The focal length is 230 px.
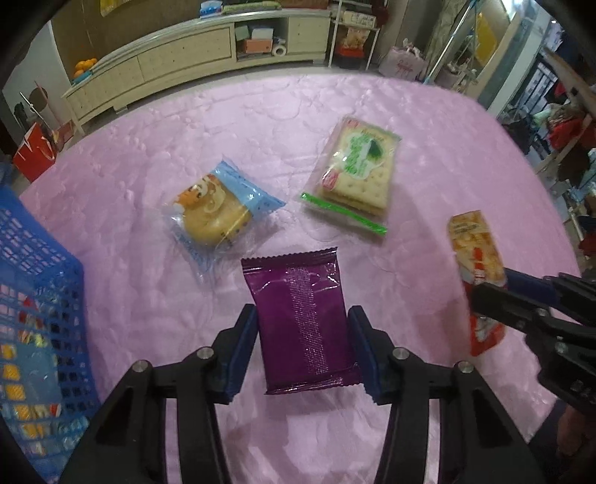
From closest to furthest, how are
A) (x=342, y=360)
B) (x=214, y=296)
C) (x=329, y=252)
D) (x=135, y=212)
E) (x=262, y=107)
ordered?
(x=342, y=360), (x=329, y=252), (x=214, y=296), (x=135, y=212), (x=262, y=107)

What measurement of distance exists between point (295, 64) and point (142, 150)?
4.716 feet

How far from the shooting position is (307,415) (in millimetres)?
118

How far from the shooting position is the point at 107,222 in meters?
0.159

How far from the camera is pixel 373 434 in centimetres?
11.2

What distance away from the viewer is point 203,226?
14.0 centimetres

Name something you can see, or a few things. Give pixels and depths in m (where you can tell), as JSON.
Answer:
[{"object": "purple snack packet", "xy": [294, 283], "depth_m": 0.115}, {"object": "pink bedspread", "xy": [149, 156], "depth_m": 0.192}, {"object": "green-labelled cracker pack", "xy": [358, 168], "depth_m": 0.180}, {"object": "blue wrapper", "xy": [216, 212], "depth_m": 0.141}, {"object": "blue mesh basket", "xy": [41, 261]}]

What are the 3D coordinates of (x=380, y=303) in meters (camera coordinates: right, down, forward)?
(0.056, 0.038, 0.151)

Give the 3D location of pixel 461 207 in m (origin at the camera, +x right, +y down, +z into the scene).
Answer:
(0.167, -0.044, 0.193)

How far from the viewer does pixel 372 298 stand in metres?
0.152

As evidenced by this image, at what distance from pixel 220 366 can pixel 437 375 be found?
0.076m

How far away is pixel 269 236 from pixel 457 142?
29.3 centimetres

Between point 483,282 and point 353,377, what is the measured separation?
0.294 feet

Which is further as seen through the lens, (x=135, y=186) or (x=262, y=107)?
(x=262, y=107)

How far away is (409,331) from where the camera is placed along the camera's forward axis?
0.144 m

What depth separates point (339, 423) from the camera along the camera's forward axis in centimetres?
11.6

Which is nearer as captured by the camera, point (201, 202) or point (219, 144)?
point (201, 202)

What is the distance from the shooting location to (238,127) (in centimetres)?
21.2
